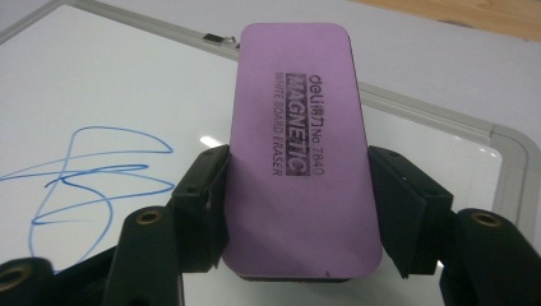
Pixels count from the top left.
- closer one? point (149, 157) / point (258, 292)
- Point (258, 292).
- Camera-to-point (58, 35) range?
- 270 millimeters.
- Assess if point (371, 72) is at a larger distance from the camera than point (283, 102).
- Yes.
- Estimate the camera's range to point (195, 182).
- 72 millimeters.
